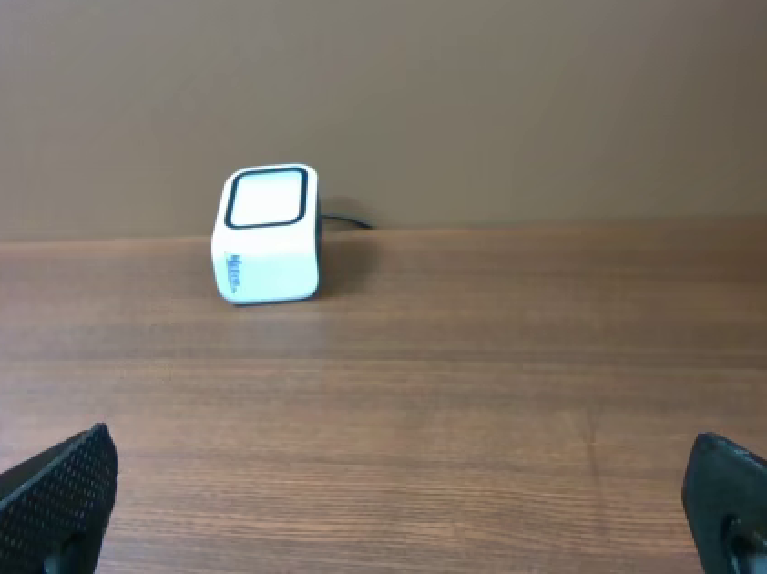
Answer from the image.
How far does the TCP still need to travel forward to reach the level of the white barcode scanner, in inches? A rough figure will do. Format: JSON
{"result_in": 15}
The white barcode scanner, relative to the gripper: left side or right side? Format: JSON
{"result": "left"}
